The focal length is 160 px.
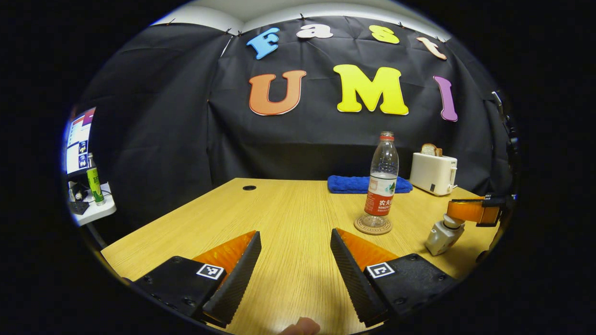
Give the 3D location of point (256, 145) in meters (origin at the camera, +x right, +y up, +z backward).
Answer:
(-0.185, 0.112, -0.664)

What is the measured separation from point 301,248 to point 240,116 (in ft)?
2.17

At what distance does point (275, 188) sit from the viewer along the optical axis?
0.55 meters

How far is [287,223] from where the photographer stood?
301mm

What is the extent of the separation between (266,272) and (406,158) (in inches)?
27.44

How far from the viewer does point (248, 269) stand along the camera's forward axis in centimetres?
9.0

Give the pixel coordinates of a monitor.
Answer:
(78, 140)

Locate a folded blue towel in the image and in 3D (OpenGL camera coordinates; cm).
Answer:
[347,184], at (17.5, -6.7, -51.5)

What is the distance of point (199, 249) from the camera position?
7.21 inches

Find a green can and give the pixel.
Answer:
(94, 184)

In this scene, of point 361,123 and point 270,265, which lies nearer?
point 270,265

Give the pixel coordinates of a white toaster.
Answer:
(432, 173)

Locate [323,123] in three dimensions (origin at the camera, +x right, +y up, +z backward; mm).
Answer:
(108, 212, -613)

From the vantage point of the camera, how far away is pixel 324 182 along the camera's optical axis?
630 millimetres

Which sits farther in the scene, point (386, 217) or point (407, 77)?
point (407, 77)

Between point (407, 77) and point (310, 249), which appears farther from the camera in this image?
point (407, 77)

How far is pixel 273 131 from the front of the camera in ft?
2.11

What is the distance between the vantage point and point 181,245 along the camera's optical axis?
0.18 meters

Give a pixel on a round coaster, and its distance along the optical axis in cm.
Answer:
[361, 228], 26.8 cm

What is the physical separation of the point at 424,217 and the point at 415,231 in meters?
0.09

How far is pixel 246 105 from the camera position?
2.118 feet

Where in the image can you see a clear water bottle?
(382, 179)

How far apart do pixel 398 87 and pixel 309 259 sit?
79.5 cm
